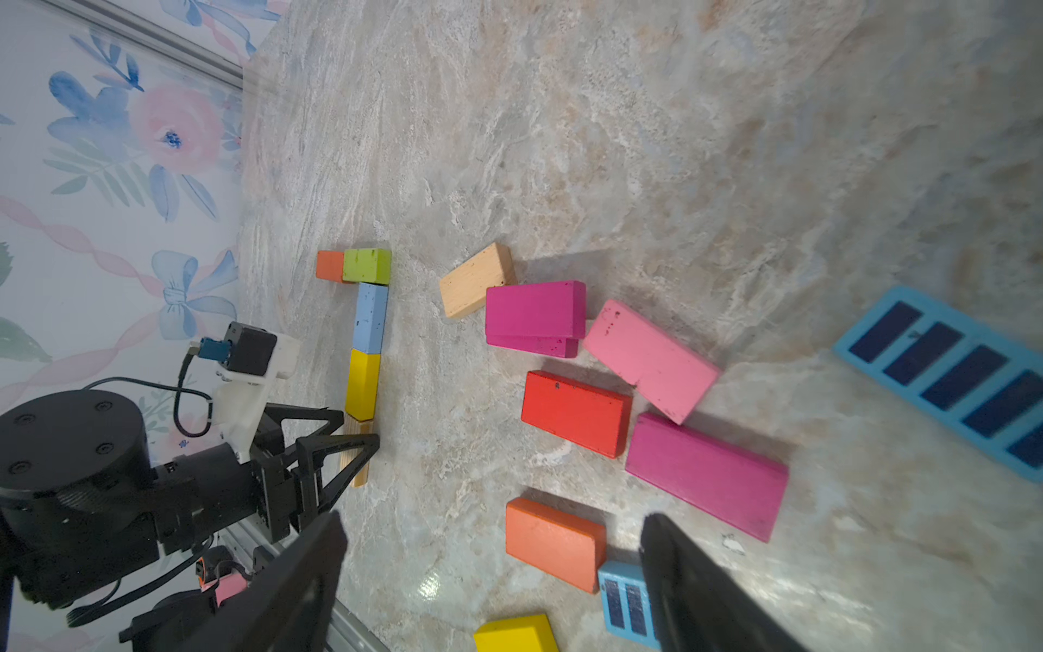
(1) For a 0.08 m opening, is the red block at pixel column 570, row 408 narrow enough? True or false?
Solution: true
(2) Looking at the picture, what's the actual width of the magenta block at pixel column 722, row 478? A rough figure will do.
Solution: ~0.03 m
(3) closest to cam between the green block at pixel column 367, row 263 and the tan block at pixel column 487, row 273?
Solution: the tan block
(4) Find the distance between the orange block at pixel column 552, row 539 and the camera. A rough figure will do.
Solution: ~0.21 m
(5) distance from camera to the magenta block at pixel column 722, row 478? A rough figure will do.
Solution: ~0.16 m
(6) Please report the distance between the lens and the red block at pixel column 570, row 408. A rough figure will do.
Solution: ~0.21 m
